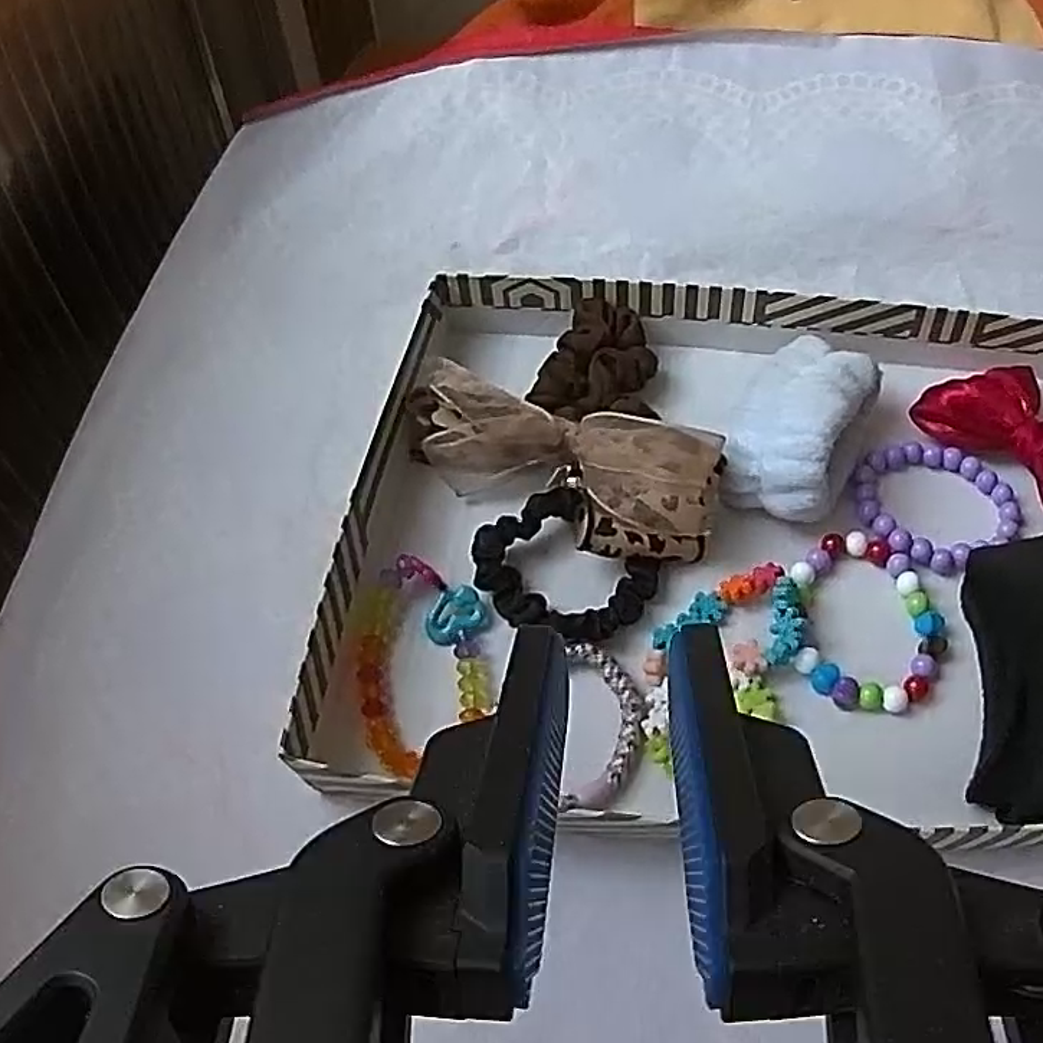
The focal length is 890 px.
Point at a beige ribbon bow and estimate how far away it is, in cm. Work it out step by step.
Position in the image: (648, 475)
Edge pixels: (427, 419), (710, 498)
Size in the image = √((710 − 427)² + (498 − 419)²) = 294 px
Actual size ≈ 11.5 cm
Depth = focal length × actual size / size in the image = 890 × 11.5 / 294 = 34.8 cm
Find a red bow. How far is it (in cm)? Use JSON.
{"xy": [991, 410], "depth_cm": 35.4}
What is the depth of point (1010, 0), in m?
0.485
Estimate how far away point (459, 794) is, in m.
0.081
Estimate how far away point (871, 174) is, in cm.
44.4
